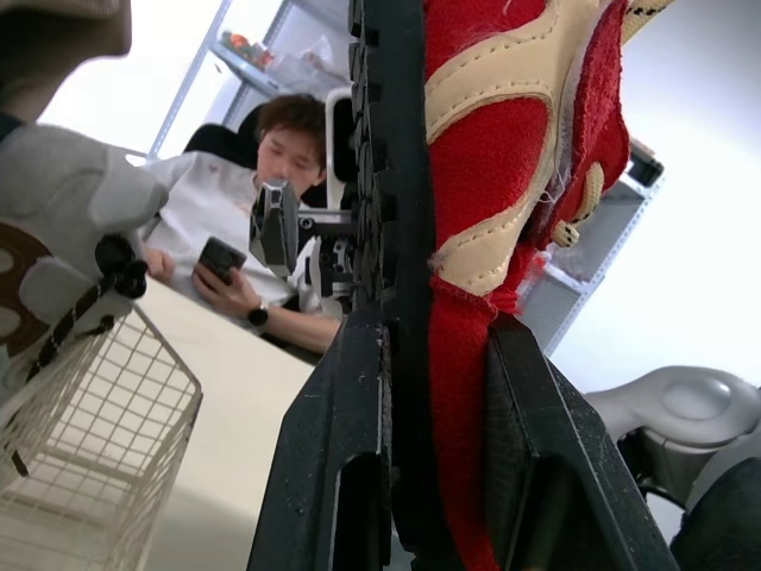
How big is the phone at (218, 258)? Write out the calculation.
Real size ≈ 6.6 cm
Edge pixels: (203, 249), (233, 267)
Size in pixels = √((233 - 203)² + (267 - 249)²) = 35 px
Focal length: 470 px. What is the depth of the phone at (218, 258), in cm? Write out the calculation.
Depth = focal length × real size / size in pixels = 470 × 6.6 / 35 = 88.6 cm
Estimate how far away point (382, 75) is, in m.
0.092
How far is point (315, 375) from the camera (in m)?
0.071
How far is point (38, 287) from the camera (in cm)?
17.7
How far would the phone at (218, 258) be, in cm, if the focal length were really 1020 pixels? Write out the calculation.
Depth = focal length × real size / size in pixels = 1020 × 6.6 / 35 = 192.3 cm
